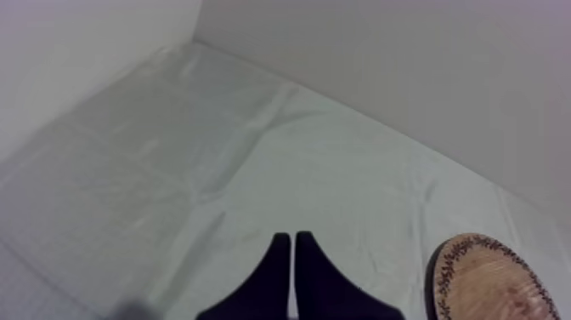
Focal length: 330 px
The camera is separated from the spot at (241,276) by 0.309 m.
The spot at (208,105) sits 0.522 m from the camera.
Comparing how far the spot at (25,70) and the spot at (282,73) are from the camera, the nearer is the spot at (25,70).
Between the spot at (307,61) and the spot at (464,242), the nearer to the camera turns out to be the spot at (464,242).
The range from the camera to the spot at (44,204) is 0.288 m.
